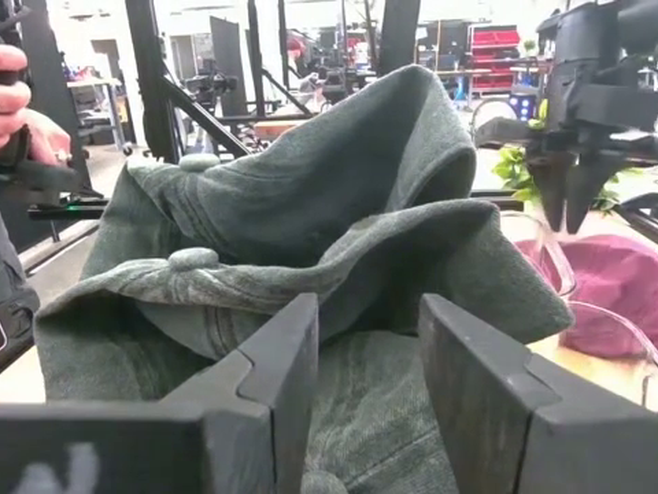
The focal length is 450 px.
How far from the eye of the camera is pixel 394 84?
180 mm

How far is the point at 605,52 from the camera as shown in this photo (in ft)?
1.289

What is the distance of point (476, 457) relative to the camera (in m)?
0.075

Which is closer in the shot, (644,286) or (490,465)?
(490,465)

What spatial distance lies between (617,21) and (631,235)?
1.111 feet

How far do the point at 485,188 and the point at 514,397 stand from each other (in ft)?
2.646

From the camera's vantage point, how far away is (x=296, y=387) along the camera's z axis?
7.6cm

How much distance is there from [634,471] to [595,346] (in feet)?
1.355

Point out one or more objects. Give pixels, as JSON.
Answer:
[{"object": "grey-green hat", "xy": [298, 233]}]

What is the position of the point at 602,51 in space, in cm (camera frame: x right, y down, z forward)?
(24.2, -17.3, 39.4)

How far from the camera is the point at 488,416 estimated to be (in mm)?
70

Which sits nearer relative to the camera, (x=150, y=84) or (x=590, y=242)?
(x=590, y=242)

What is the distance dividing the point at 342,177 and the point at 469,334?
12.1 cm

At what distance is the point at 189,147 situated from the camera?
0.824 m

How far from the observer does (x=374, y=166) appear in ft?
0.621

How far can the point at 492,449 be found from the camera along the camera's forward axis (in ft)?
0.227

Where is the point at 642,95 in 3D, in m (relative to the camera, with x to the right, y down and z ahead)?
(0.253, -0.123, 0.359)

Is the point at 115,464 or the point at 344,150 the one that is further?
the point at 344,150
